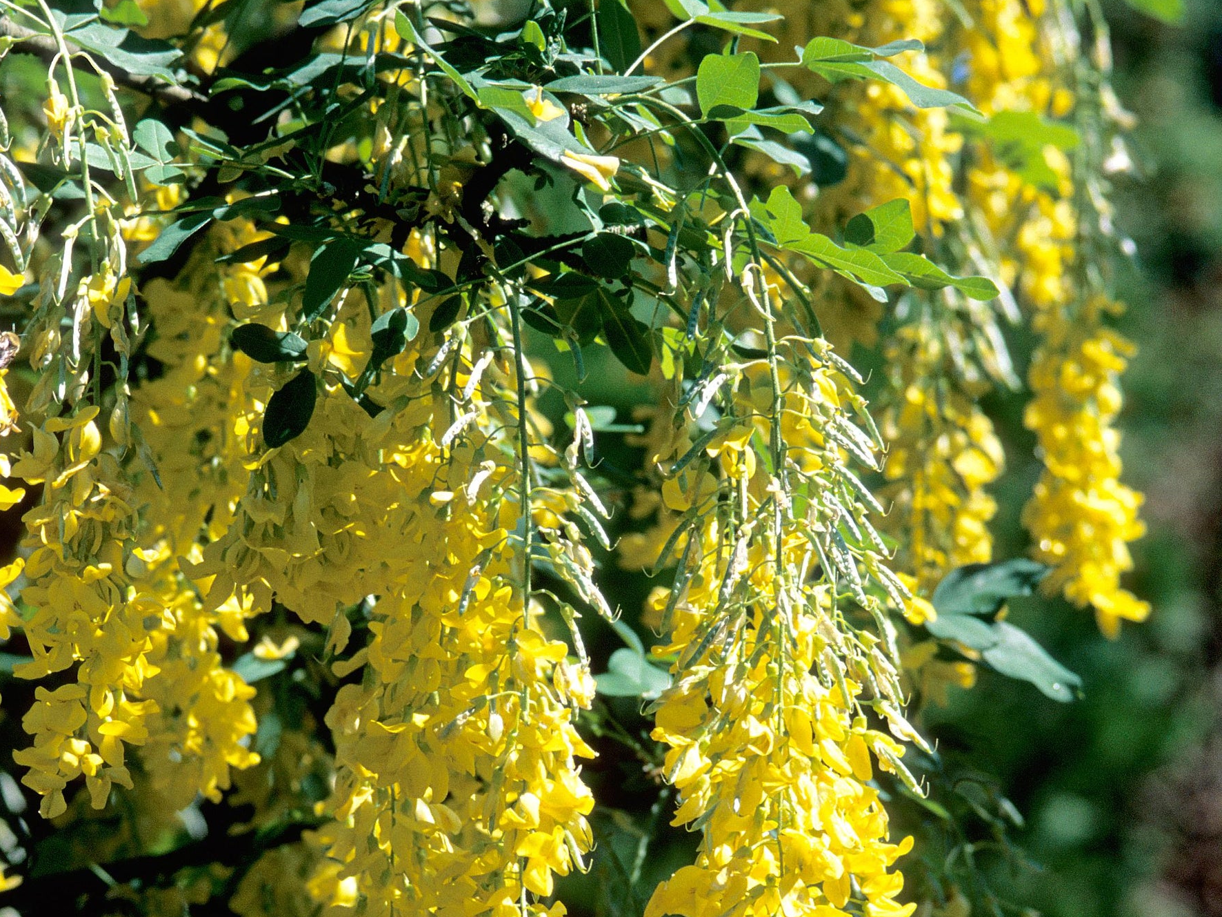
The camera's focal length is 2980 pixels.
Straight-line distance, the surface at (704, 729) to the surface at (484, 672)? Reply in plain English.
Straight-line distance, the surface at (704, 729) to the surface at (484, 672): 6.6 cm.

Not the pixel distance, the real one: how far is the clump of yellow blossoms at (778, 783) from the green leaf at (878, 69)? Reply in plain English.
Straight-line distance, the clump of yellow blossoms at (778, 783) to the green leaf at (878, 69): 23.4 cm.

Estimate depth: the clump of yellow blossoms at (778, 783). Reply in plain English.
The estimated depth of the clump of yellow blossoms at (778, 783) from the camera is 80.7 cm.

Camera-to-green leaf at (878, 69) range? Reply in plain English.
The green leaf at (878, 69) sits 89.2 cm from the camera.

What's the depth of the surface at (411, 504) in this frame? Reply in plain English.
Looking through the camera, the surface at (411, 504) is about 84.6 cm away.

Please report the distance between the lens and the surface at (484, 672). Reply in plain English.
The camera sees the surface at (484, 672) at a depth of 83.9 cm.

